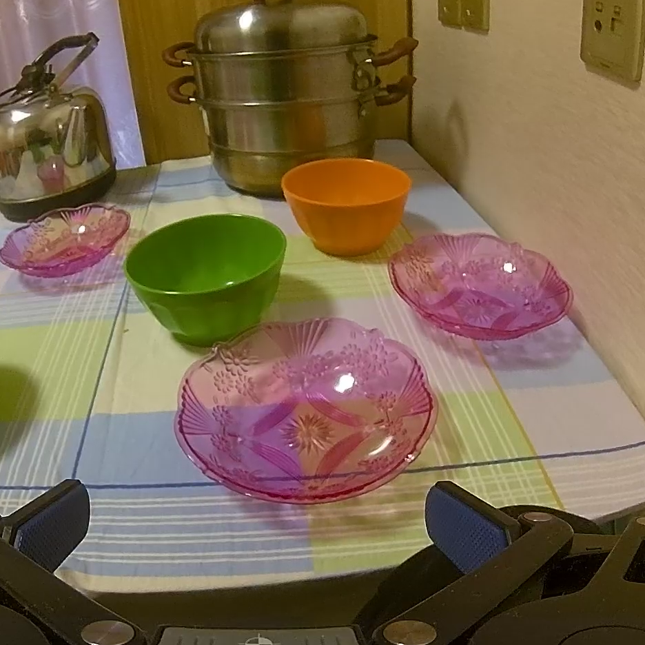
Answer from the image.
Determine the physical width of the orange bowl. [millimetres]
127
how far away is the kettle from the camera in this shot
[millimetres]
704
i need the depth for the orange bowl
[millimetres]
633
please estimate depth for the steel steamer pot at (284, 85)
[millimetres]
616
